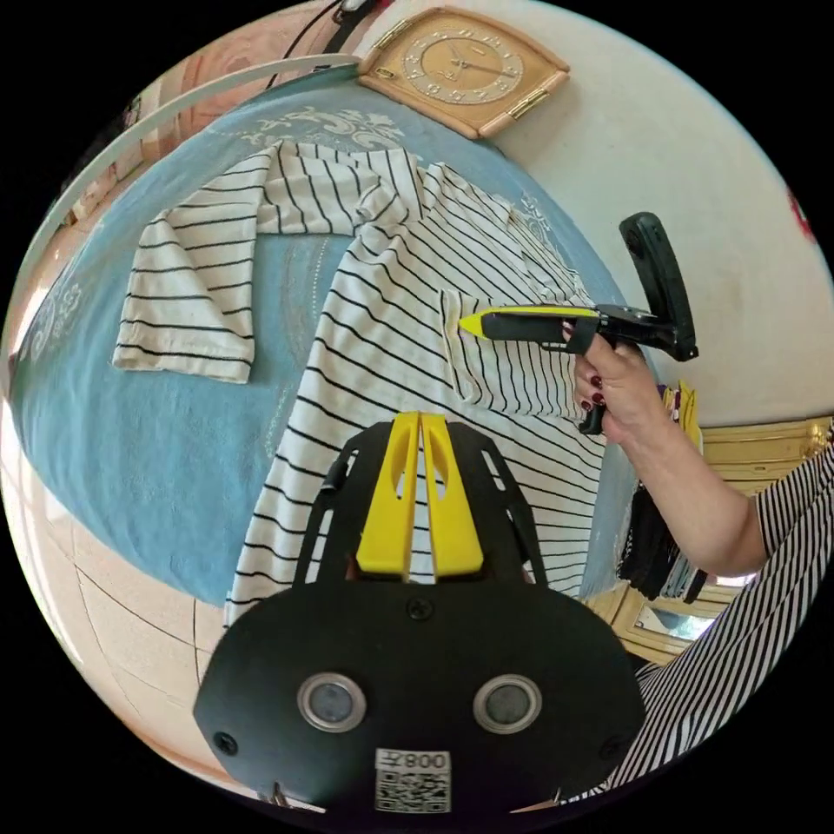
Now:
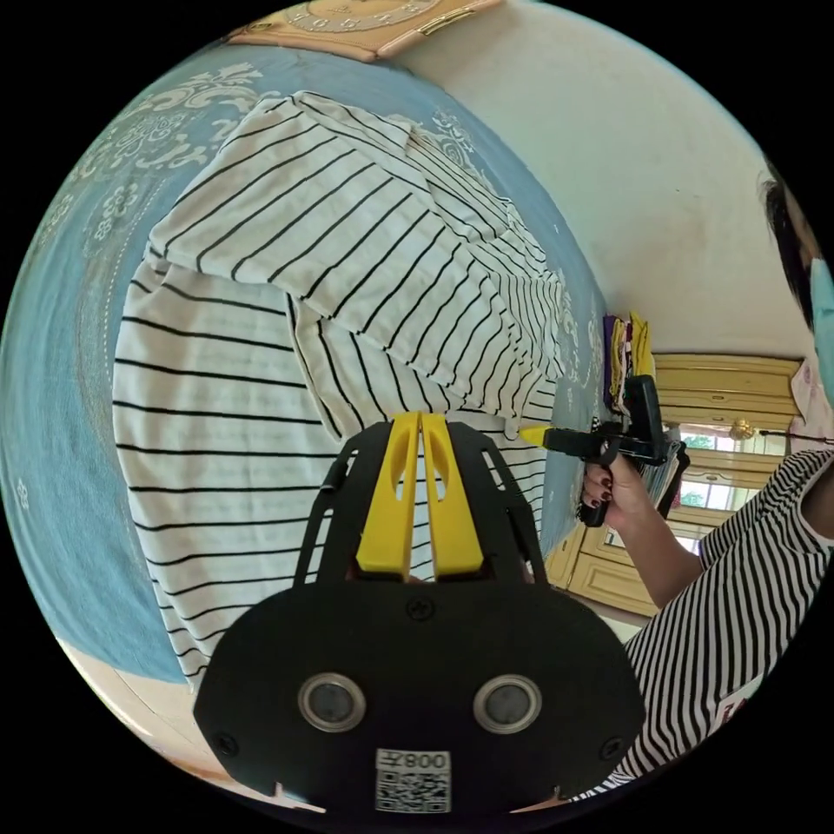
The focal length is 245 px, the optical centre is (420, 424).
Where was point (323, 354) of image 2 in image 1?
[456, 352]
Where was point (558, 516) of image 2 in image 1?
[600, 563]
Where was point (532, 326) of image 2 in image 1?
hidden
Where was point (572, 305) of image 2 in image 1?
hidden
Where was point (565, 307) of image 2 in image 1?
hidden
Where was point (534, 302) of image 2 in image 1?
hidden
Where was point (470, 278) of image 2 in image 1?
hidden
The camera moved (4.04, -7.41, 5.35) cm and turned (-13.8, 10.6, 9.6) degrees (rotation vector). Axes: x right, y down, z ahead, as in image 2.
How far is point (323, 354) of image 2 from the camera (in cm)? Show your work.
Match in image 1: (456, 352)
Lens distortion: small
With the camera's turn undone = (456, 352) rotated by (13.8, -10.6, -9.6) degrees = (393, 281)
Parallax in y = 281 - 354 = -73 px
Pixels from centre = 281 - 424 = -143 px
Depth = (focal length * move down - pixels from centre * move ahead) / parallax = (245 * (-7.41) - (-143) * 5.35) / (-73) = (-1815.45 - (-765.05)) / (-73) = -1050.4 / (-73) = 14.4 cm
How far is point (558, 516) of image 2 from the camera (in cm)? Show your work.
Match in image 1: (600, 563)
Lens distortion: too large to triangulate
Depth by eye: about 46.1 cm
